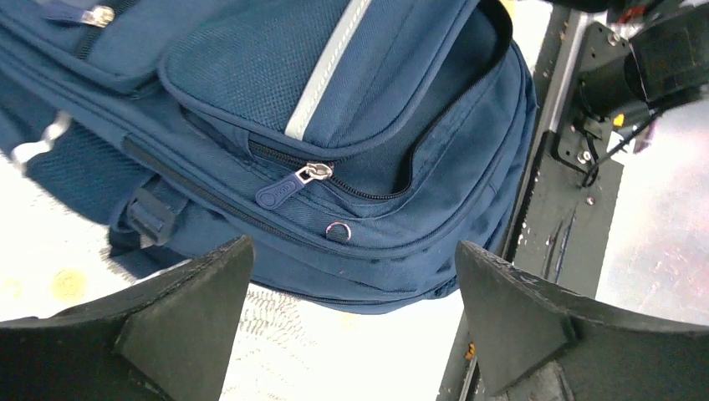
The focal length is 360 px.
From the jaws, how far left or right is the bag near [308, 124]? left: 0.8 inches
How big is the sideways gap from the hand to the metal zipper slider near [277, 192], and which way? left: 1.5 inches
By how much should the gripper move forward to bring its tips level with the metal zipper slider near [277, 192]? approximately 1.6 inches
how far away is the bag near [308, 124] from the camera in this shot approximately 6.5 inches
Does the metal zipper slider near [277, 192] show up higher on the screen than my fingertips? yes
